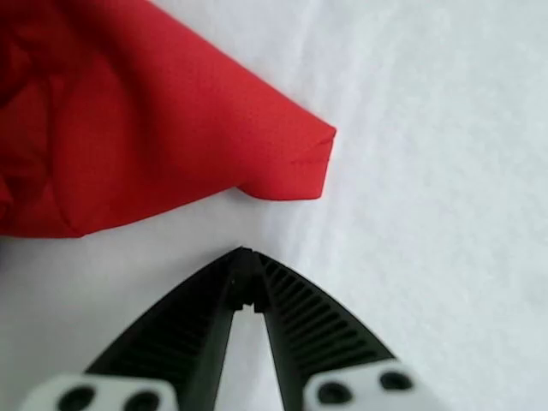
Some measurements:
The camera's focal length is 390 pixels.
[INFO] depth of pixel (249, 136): 0.111 m
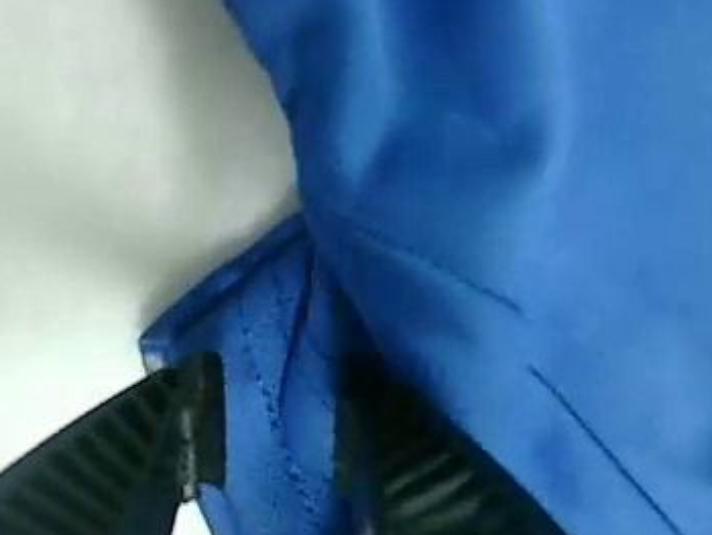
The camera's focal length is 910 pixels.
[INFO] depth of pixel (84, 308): 0.131 m
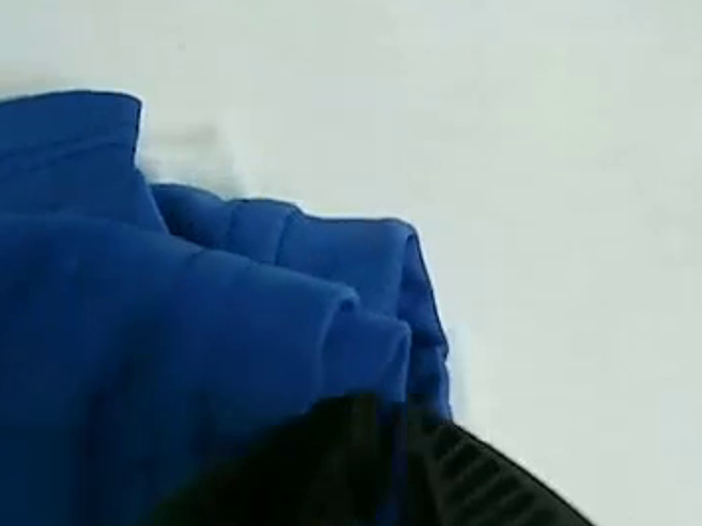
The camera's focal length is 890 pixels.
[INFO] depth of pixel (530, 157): 0.190 m
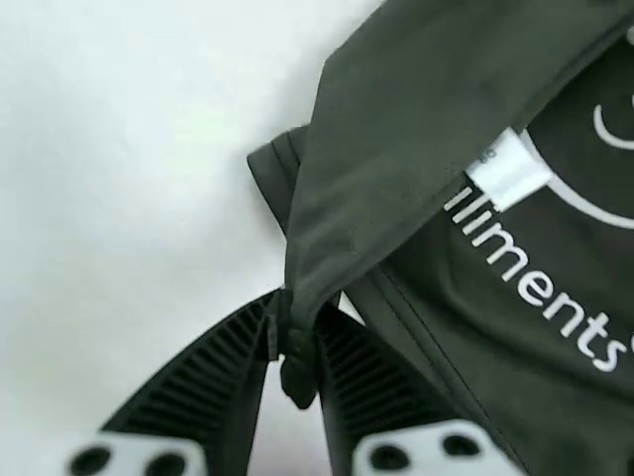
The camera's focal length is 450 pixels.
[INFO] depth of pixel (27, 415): 0.247 m
